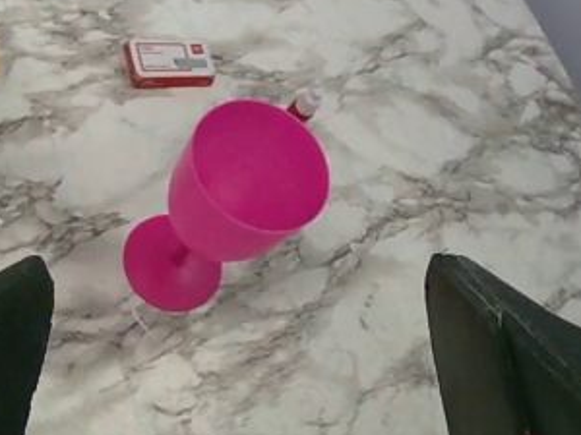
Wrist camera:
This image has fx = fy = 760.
distance camera the spot at pixel (204, 157)
Give it in centimetres. It's about 46 centimeters away.
Looking at this photo, what's the depth of the spot at pixel (483, 51) in centimetres? Roughly 81 centimeters.
For the spot at pixel (41, 401) and the spot at pixel (578, 414), which is farther from the camera? The spot at pixel (41, 401).
Find the distance between the spot at pixel (206, 72) and the spot at pixel (159, 289). Give it in centimetres. Close to 19 centimeters.
What's the camera depth reading for the spot at pixel (111, 406) in centimetres? 50 centimeters or so.
From where this photo was taken, how far away is the spot at pixel (159, 289) in centimetres? Maybe 54 centimeters.
The spot at pixel (206, 72) — depth in centimetres? Maybe 62 centimeters.
Between the spot at pixel (41, 401) and the spot at pixel (578, 414), how far is it in centimetres? About 45 centimeters, straight-line.
